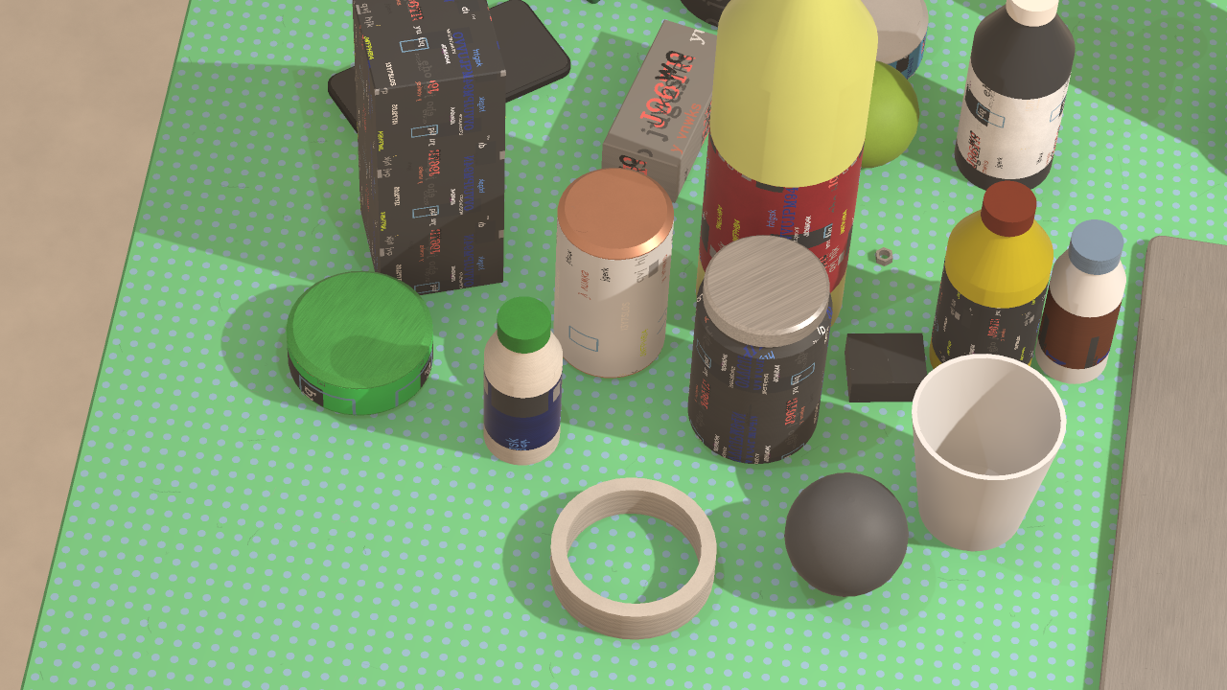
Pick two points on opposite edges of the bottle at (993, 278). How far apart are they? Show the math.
Actual size ≈ 6.0 cm
Edges: (943, 269), (1047, 288)
Apparent size = √((1047 − 943)² + (288 − 269)²) = 106 px
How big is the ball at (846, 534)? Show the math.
Actual size ≈ 6.8 cm
Edges: (797, 497), (896, 571)
Apparent size = √((896 − 797)² + (571 − 497)²) = 124 px
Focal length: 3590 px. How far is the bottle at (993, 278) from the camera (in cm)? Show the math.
Depth = focal length × actual size ÷ apparent size = 3590 × 6.0 ÷ 106 = 203.2 cm
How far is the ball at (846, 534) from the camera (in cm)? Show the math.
Depth = focal length × actual size ÷ apparent size = 3590 × 6.8 ÷ 124 = 196.9 cm
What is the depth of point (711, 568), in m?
2.002
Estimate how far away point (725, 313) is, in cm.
197.7
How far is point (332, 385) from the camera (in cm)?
206.1
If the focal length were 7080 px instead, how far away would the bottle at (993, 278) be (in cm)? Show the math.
Depth = focal length × actual size ÷ apparent size = 7080 × 6.0 ÷ 106 = 400.8 cm
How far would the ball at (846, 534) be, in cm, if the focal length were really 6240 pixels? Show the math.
Depth = focal length × actual size ÷ apparent size = 6240 × 6.8 ÷ 124 = 342.2 cm
